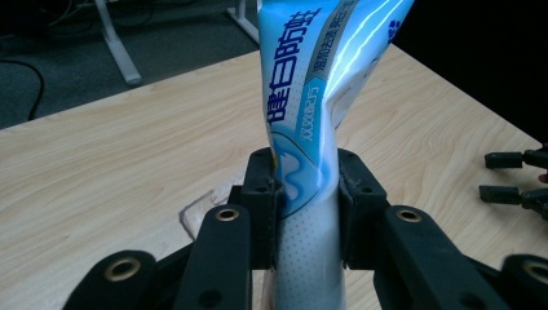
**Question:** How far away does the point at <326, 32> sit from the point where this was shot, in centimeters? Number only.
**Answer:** 8.4

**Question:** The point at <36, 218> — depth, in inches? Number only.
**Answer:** 11.1

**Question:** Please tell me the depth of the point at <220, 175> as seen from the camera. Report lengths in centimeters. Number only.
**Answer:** 34.0

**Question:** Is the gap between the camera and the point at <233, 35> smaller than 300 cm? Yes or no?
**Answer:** Yes.

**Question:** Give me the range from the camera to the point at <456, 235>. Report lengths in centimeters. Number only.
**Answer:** 33.1

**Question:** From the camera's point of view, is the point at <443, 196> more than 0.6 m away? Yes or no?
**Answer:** No.

